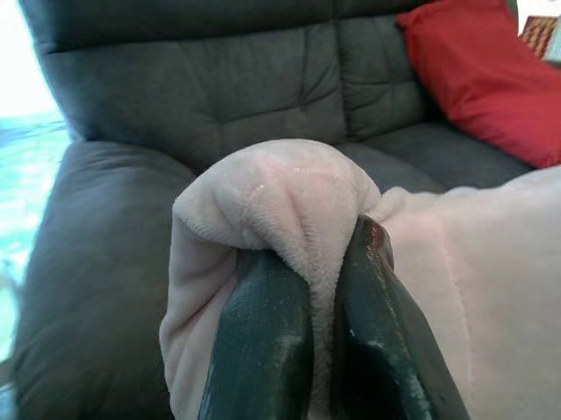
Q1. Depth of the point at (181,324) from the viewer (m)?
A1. 0.120

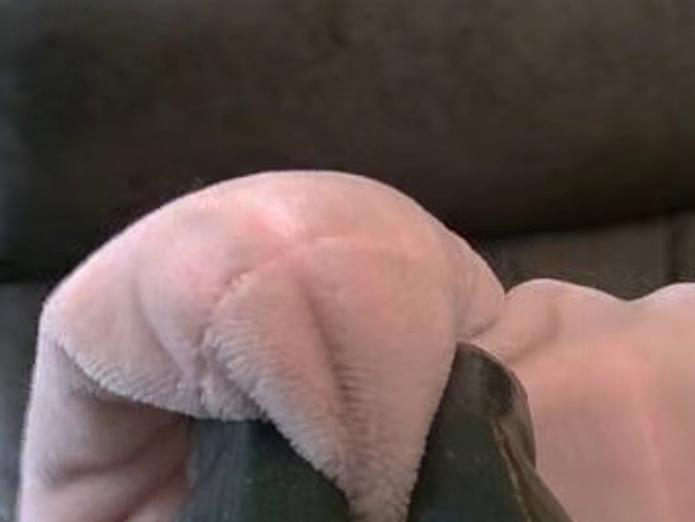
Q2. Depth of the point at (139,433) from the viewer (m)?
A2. 0.094

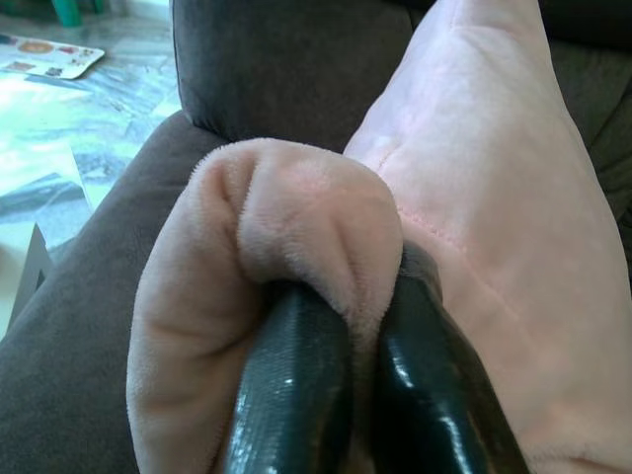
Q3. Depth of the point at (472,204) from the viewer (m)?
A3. 0.117

